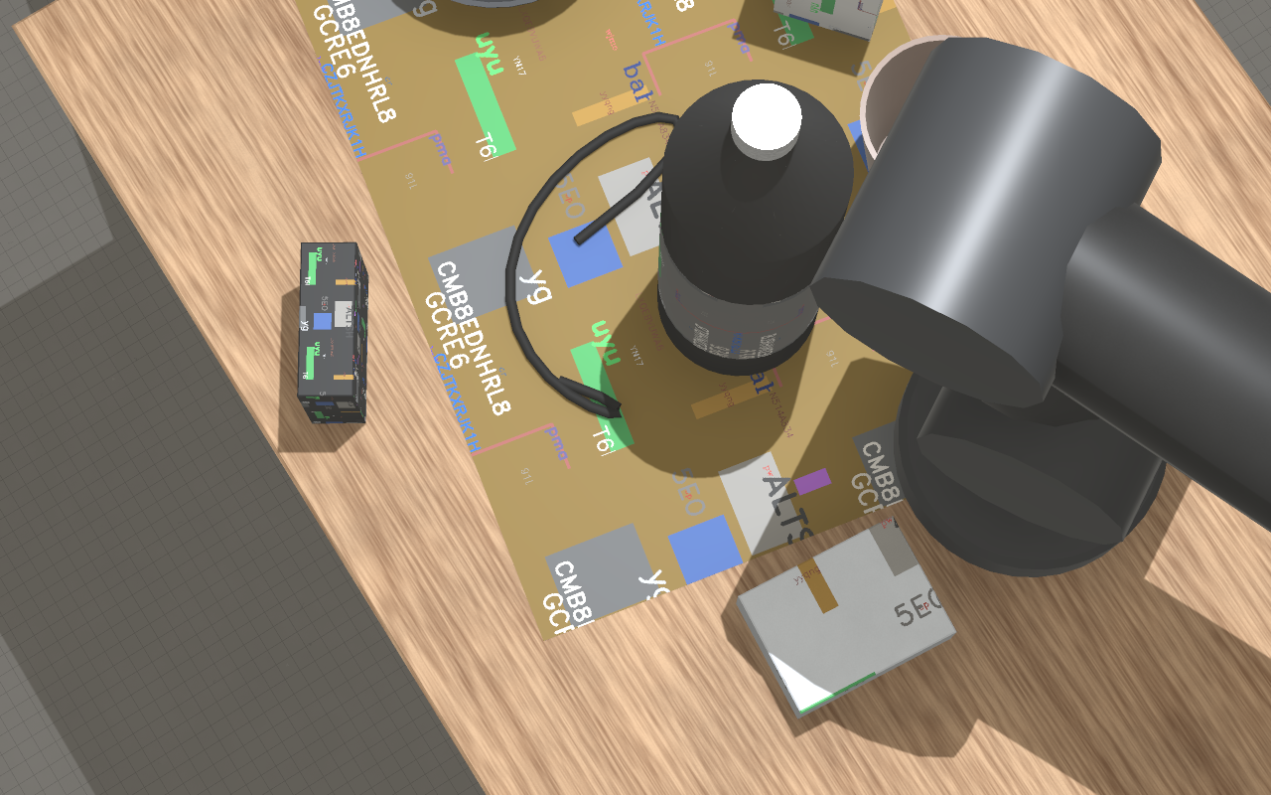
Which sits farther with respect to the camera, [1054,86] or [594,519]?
[594,519]

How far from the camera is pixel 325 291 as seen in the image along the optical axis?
4.595 ft

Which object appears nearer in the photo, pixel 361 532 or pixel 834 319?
pixel 834 319

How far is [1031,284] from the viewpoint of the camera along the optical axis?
1093mm

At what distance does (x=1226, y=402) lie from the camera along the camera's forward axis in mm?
1101

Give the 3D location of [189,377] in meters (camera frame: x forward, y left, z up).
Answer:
(2.263, 0.373, 0.017)

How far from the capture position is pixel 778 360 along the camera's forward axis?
57.05 inches

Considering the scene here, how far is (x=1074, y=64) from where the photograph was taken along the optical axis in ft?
4.925

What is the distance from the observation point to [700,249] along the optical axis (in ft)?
4.091

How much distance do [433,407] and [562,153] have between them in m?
0.158

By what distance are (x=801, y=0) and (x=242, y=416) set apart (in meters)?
0.915

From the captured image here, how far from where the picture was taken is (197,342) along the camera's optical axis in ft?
7.446

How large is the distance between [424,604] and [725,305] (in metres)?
0.248

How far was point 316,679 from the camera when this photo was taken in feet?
7.249

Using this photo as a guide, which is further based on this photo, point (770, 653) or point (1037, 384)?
point (770, 653)

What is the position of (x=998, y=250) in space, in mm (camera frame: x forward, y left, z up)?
(1088, -146, 59)

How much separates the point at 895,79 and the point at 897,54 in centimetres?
2.9
